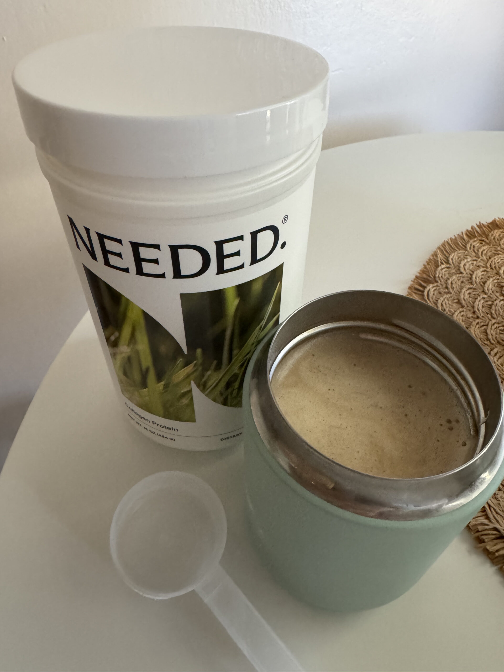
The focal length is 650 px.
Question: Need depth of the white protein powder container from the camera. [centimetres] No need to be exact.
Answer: about 22 centimeters

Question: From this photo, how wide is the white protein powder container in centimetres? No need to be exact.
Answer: about 9 centimeters

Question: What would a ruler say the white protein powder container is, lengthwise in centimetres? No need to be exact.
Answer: about 15 centimeters

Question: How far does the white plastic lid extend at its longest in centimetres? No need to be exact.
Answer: about 10 centimeters

